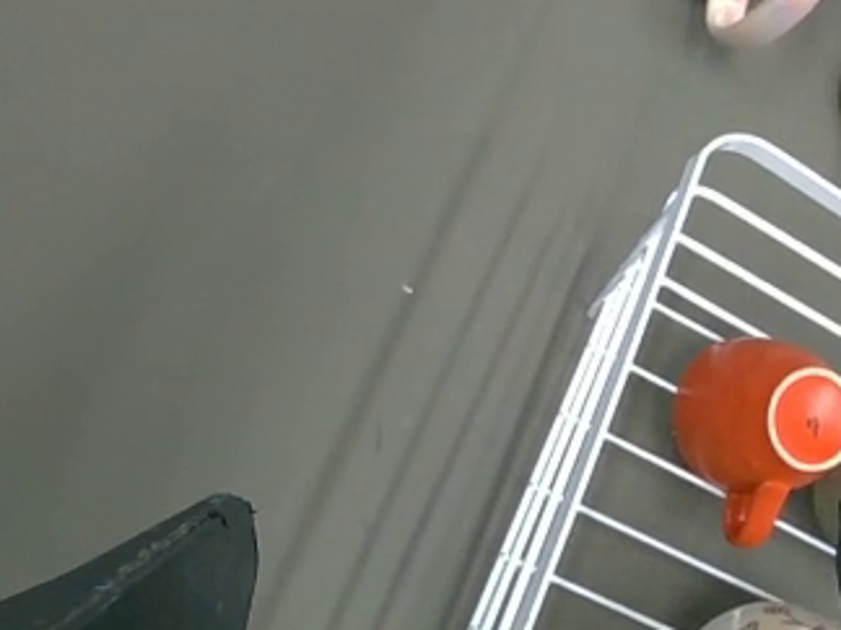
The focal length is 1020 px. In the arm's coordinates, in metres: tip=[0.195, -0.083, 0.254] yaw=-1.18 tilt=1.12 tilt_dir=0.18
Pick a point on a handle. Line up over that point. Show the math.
Handle: pixel (738, 22)
Going straight down, the gripper lands at: (287, 565)
Error right in the image ≈ 0.172 m
Error up in the image ≈ 0.232 m
Image right, in the arm's axes = (cos(yaw), sin(yaw)) = (cos(-1.18), sin(-1.18)) = (0.381, -0.925)
Image up, in the arm's axes = (-sin(yaw), cos(yaw)) = (0.925, 0.381)
Move = error right × image right + error up × image up = 0.172 × (0.381, -0.925) + 0.232 × (0.925, 0.381) = (0.280, -0.071) m
New position = tip + move = (0.195, -0.083) + (0.280, -0.071) = (0.475, -0.154) m
Length of the move = √(0.280² + (-0.071)²) = 0.289 m
Lined up to begin with (within 0.02 m)? 0.289 ≥ 0.02, so no
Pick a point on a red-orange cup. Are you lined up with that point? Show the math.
Red-orange cup: pixel (767, 418)
Going straight down, the gripper lands at: (287, 565)
Error right in the image ≈ 0.153 m
Error up in the image ≈ 0.052 m
Image right, in the arm's axes = (cos(yaw), sin(yaw)) = (cos(-1.18), sin(-1.18)) = (0.381, -0.925)
Image up, in the arm's axes = (-sin(yaw), cos(yaw)) = (0.925, 0.381)
Move = error right × image right + error up × image up = 0.153 × (0.381, -0.925) + 0.052 × (0.925, 0.381) = (0.106, -0.122) m
New position = tip + move = (0.195, -0.083) + (0.106, -0.122) = (0.301, -0.205) m
Length of the move = √(0.106² + (-0.122)²) = 0.162 m
Lined up (within 0.02 m)? 0.162 ≥ 0.02, so no
